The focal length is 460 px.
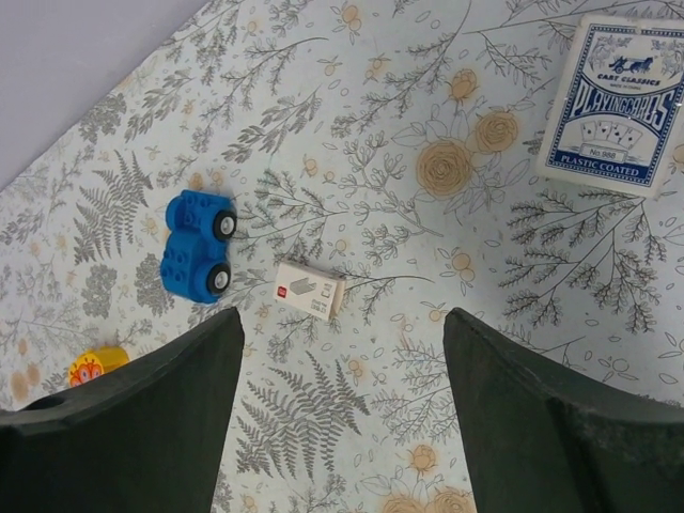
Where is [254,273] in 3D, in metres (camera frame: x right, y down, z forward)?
(-0.076, 0.014, 0.402)

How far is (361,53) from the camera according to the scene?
1.128ft

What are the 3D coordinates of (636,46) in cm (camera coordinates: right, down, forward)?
(15.9, -11.3, 24.7)

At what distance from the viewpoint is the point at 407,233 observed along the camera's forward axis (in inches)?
13.11

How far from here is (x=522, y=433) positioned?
83mm

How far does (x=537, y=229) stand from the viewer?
11.47 inches

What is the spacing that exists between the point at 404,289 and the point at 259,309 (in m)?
0.136

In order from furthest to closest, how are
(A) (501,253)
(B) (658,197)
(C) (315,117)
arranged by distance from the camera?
1. (C) (315,117)
2. (A) (501,253)
3. (B) (658,197)

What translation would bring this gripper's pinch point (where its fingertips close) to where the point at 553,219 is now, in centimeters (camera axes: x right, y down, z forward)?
(13.2, -4.3, 13.7)

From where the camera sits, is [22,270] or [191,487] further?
[22,270]

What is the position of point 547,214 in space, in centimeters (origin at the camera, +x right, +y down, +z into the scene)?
(12.9, -2.6, 28.8)

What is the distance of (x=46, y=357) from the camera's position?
0.565 m

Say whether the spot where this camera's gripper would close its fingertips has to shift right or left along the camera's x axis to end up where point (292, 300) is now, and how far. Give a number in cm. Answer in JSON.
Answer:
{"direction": "left", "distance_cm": 3.9}

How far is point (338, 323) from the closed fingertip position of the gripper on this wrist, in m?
0.218

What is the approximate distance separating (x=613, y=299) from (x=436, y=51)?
0.648 feet

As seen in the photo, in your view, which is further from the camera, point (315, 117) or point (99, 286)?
point (99, 286)

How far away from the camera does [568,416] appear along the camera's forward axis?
0.067 metres

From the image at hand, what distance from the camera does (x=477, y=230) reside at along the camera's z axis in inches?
12.18

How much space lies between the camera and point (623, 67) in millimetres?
250

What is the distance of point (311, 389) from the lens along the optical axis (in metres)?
0.379

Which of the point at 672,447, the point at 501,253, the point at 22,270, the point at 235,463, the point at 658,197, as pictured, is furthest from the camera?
the point at 22,270

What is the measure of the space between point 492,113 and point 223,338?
0.246 metres

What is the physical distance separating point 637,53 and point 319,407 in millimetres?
321

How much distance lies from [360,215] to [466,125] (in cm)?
9.8

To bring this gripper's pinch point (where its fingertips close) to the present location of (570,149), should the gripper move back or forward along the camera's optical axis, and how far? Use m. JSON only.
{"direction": "forward", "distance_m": 0.115}

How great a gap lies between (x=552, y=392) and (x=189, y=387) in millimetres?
73

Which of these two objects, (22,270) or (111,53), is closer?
(111,53)
